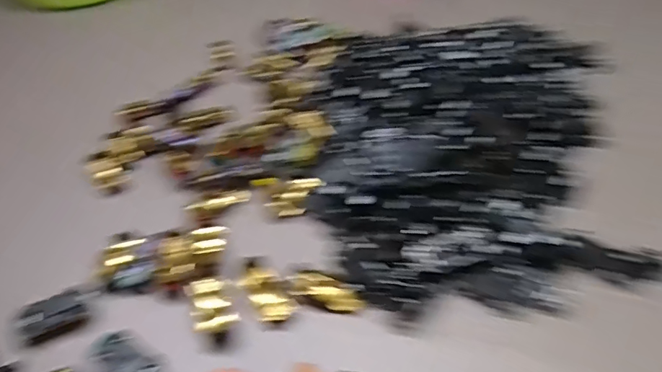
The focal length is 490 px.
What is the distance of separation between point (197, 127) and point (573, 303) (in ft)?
1.55

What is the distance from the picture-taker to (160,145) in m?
0.59

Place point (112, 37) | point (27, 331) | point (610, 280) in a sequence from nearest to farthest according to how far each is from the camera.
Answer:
point (27, 331), point (610, 280), point (112, 37)

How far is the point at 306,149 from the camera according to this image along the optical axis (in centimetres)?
56.9

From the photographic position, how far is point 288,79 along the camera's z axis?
722 millimetres

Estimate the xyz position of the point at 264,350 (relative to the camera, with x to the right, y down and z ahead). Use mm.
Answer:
(-56, 138, 407)

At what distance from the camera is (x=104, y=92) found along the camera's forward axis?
116.1cm

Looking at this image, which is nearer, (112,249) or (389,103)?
(112,249)

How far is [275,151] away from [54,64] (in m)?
0.66

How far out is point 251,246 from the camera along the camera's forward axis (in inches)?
19.56

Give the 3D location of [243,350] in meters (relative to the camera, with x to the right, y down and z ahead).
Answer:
(-0.074, 0.138, 0.408)

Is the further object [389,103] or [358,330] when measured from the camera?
[389,103]

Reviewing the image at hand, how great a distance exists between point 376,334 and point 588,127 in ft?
1.22

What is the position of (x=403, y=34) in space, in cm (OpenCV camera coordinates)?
(10.1, -21.4, 71.1)

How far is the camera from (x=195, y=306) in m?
0.43

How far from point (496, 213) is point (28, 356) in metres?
0.43

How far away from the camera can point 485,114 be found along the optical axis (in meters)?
0.55

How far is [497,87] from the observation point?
0.60m

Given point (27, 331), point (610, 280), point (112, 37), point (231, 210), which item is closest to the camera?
point (27, 331)

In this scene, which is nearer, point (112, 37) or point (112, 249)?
point (112, 249)

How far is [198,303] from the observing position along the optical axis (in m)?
0.43

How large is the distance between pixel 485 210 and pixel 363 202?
0.11 metres

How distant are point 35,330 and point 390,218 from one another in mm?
334
